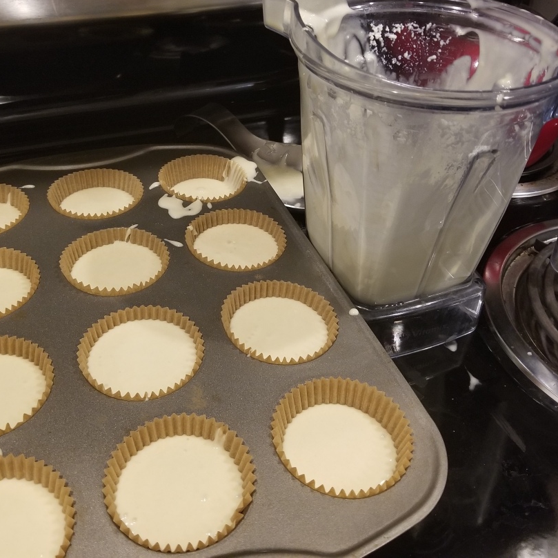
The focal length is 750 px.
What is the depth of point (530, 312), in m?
0.415
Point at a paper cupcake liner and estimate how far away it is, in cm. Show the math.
Location: (172, 430)
Endpoints: (104, 479), (251, 460)
Apparent size = sqrt((251 - 104)**2 + (479 - 460)**2) = 148 px
Actual size ~ 7.0 cm
Distance from the camera = focal length * actual size / apparent size = 750 * 7.0 / 148 = 35.5 cm
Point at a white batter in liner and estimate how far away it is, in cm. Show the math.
Location: (178, 490)
Endpoints: (117, 510), (238, 470)
Apparent size = sqrt((238 - 117)**2 + (510 - 470)**2) = 127 px
Actual size ~ 5.8 cm
Distance from the camera = focal length * actual size / apparent size = 750 * 5.8 / 127 = 34.3 cm
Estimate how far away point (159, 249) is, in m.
0.456
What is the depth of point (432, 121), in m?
0.331
